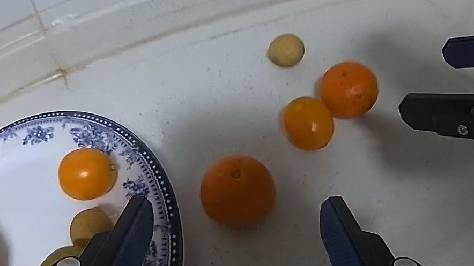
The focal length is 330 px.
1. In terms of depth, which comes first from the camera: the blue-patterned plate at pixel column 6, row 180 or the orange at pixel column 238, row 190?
The orange.
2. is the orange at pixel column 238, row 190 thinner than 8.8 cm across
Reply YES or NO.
YES.
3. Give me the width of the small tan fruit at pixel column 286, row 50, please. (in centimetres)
2.8 cm.
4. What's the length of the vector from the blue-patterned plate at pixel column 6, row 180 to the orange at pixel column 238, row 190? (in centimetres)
17.5 cm.
